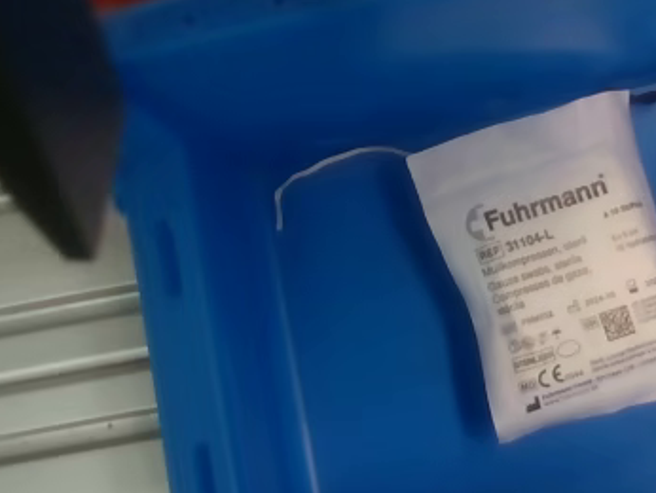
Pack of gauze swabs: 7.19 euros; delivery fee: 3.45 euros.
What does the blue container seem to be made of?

It seems to be made of smooth plastic.

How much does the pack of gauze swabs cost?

7.19 euros

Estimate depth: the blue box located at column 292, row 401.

approximately 356 millimetres

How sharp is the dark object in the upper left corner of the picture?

Very blurry and out of focus

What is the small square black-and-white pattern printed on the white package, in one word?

Barcode

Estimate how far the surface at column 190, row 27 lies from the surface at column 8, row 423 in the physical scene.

approximately 173 millimetres

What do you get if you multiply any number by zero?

Any number multiplied by zero gives zero.

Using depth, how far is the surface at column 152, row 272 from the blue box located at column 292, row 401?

approximately 73 millimetres

